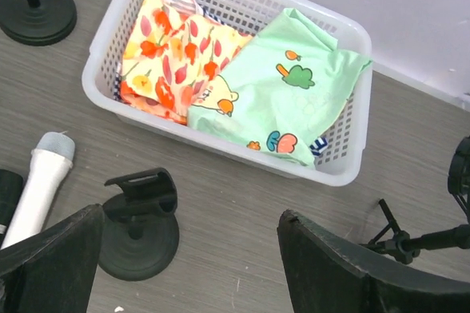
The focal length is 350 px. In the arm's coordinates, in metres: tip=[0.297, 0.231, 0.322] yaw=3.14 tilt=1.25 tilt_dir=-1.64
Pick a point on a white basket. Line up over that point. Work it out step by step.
White basket: pixel (104, 54)
Spot straight below the gripper: (146, 275)
Gap right in the picture ~ -0.066 m
Gap up in the picture ~ 0.241 m
Picture right, in the arm's axes = (cos(yaw), sin(yaw)) = (cos(3.14), sin(3.14)) = (-1.000, 0.002)
Picture up, in the arm's axes = (-sin(yaw), cos(yaw)) = (-0.002, -1.000)
Move = gap right * picture right + gap up * picture up = -0.066 * (-1.000, 0.002) + 0.241 * (-0.002, -1.000) = (0.066, -0.241) m
New position = tip + move = (0.297, 0.231) + (0.066, -0.241) = (0.363, -0.010) m
Length of the move = sqrt(0.066**2 + (-0.241)**2) = 0.250 m
Lined up already (within 0.02 m)? 0.250 >= 0.02, so no
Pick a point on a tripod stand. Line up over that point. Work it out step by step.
Tripod stand: pixel (421, 239)
Spot straight below the gripper: (146, 275)
Gap right in the picture ~ 0.301 m
Gap up in the picture ~ 0.033 m
Picture right, in the arm's axes = (cos(yaw), sin(yaw)) = (cos(3.14), sin(3.14)) = (-1.000, 0.002)
Picture up, in the arm's axes = (-sin(yaw), cos(yaw)) = (-0.002, -1.000)
Move = gap right * picture right + gap up * picture up = 0.301 * (-1.000, 0.002) + 0.033 * (-0.002, -1.000) = (-0.301, -0.032) m
New position = tip + move = (0.297, 0.231) + (-0.301, -0.032) = (-0.004, 0.199) m
Length of the move = sqrt((-0.301)**2 + (-0.032)**2) = 0.303 m
Lined up already (within 0.02 m)? 0.303 >= 0.02, so no
